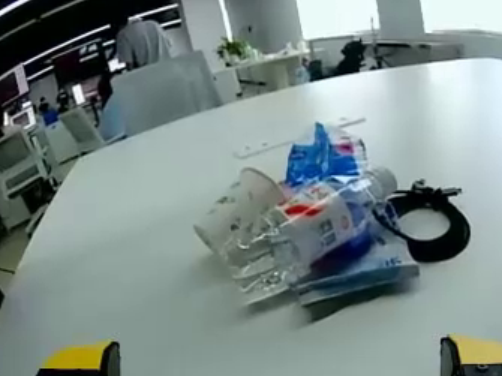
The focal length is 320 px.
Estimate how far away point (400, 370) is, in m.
0.183
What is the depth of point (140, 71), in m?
1.195
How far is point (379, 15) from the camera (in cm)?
275.5
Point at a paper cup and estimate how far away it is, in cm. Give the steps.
Position in the image: (255, 192)
Edges: (205, 242), (268, 179)
Span in the image = √((268 - 205)² + (242 - 179)²) = 89 px
Real span ≈ 8.7 cm
Distance = focal length × real span / span in the image = 320 × 8.7 / 89 = 31.3 cm
